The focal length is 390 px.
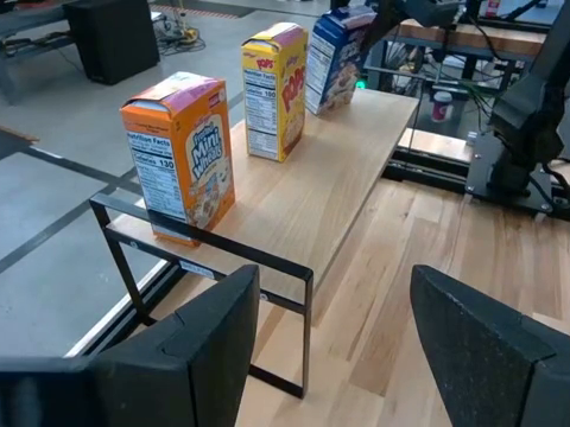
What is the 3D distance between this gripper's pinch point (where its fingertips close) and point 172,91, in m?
0.21

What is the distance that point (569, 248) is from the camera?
0.52 m

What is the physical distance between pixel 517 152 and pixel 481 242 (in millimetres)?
141

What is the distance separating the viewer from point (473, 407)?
0.07 m

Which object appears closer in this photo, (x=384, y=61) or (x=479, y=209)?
(x=479, y=209)

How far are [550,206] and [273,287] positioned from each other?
1.596 feet

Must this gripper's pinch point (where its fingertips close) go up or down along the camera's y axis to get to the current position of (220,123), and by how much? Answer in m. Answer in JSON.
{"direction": "up", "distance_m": 0.091}

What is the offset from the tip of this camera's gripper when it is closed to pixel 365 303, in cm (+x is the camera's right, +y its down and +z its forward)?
(8.1, 8.8, 34.9)

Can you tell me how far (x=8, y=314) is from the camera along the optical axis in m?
1.48

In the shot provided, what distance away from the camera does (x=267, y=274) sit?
302mm

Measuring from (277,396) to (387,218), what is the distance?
1.017 ft

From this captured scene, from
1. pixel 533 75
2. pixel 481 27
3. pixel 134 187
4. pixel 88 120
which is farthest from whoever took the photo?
pixel 88 120

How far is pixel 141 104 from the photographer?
252mm

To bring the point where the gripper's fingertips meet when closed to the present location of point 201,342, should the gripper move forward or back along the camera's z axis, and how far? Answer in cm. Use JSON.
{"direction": "back", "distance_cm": 4.5}

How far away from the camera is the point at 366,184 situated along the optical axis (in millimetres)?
393

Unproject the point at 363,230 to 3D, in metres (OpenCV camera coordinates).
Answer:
(0.116, 0.025, 0.557)

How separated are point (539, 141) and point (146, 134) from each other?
50.7 cm

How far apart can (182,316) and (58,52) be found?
4471mm

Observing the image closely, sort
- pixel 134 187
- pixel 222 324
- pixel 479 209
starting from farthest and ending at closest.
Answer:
pixel 134 187, pixel 479 209, pixel 222 324

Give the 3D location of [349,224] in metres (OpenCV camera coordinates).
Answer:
(0.059, 0.010, 0.347)

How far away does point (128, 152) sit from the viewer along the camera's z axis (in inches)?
94.46

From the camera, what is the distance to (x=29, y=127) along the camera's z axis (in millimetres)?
2648

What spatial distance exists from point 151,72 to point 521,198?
3442mm

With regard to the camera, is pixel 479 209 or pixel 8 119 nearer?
pixel 479 209

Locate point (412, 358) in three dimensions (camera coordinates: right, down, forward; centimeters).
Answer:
(13.6, 15.5, 40.0)

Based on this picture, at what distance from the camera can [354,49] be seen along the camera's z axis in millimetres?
447

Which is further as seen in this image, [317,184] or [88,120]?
[88,120]
